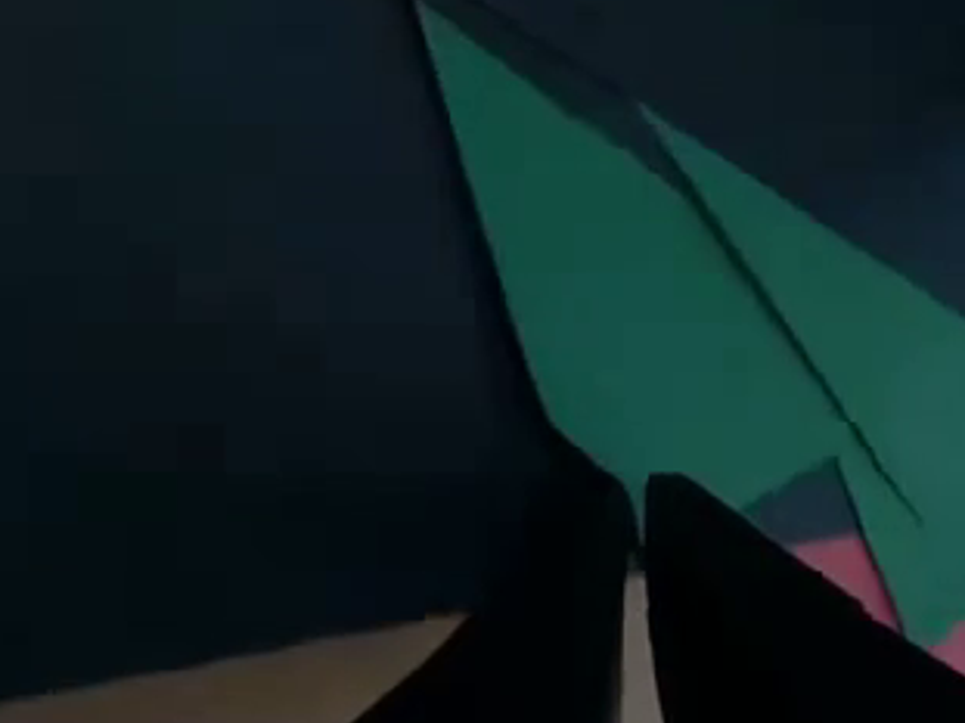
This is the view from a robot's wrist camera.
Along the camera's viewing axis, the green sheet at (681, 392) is twelve centimetres out.
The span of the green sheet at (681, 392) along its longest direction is seven centimetres.
